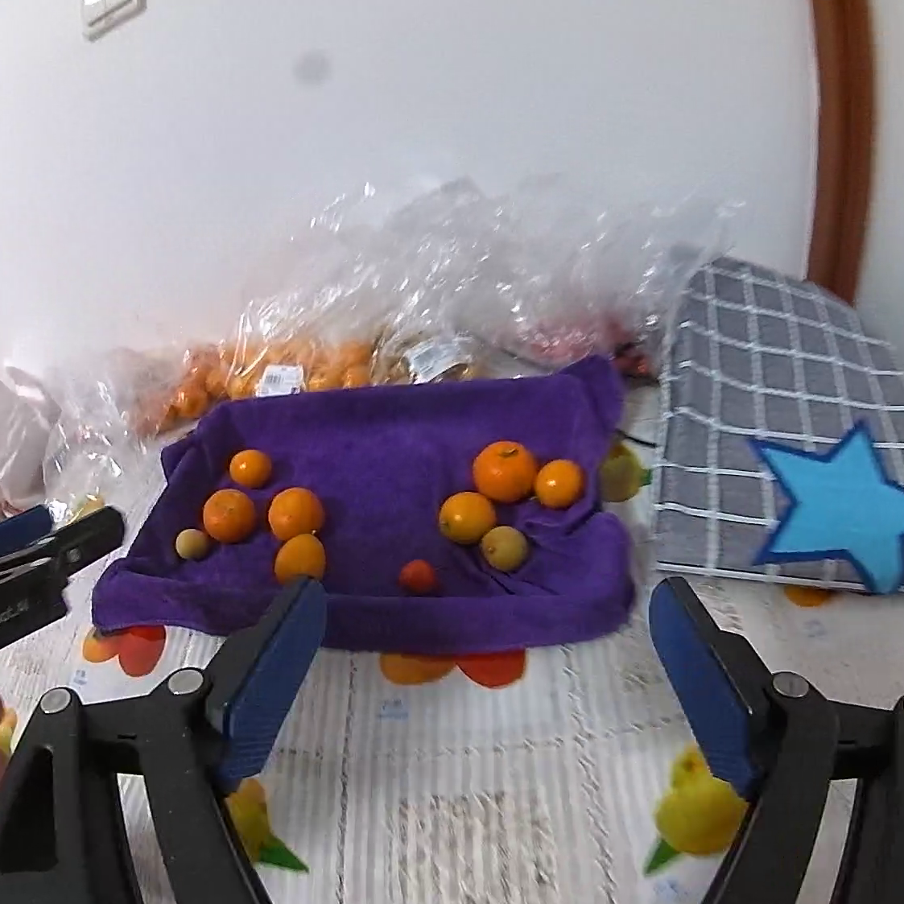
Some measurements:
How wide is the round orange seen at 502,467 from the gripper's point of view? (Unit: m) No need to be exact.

0.04 metres

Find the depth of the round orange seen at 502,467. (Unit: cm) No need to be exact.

32 centimetres

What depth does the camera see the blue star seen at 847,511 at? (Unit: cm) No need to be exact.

27 centimetres

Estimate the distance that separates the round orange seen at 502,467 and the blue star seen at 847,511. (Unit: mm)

239 millimetres

